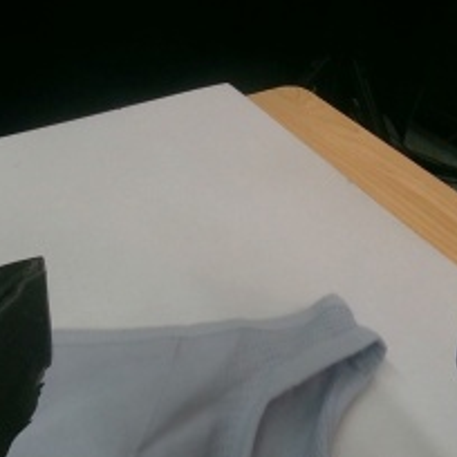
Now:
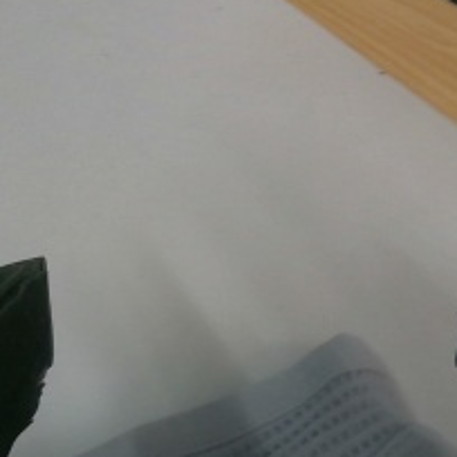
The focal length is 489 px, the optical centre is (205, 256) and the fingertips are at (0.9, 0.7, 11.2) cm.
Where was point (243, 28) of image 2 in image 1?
[266, 149]
